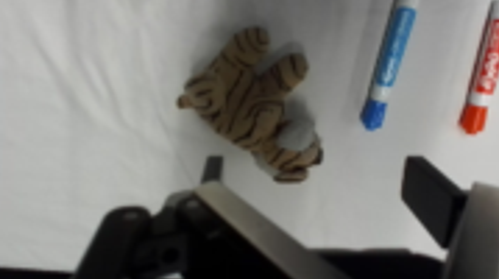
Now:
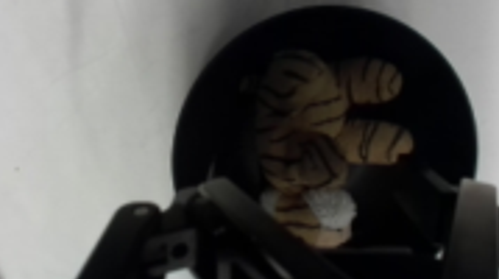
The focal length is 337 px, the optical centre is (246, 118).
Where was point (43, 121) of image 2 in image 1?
out of view
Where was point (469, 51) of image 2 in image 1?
out of view
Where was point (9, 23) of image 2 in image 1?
out of view
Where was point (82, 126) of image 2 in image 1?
out of view
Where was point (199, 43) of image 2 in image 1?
out of view
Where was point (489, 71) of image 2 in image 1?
out of view
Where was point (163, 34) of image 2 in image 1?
out of view
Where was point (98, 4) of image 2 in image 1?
out of view
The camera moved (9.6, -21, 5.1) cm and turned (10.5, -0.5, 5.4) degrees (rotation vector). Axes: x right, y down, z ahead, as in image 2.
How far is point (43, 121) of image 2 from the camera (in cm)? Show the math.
In image 1: out of view, so can't triangulate
Depth ≈ 24.0 cm
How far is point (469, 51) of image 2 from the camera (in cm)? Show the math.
In image 1: out of view, so can't triangulate
Depth ≈ 24.5 cm
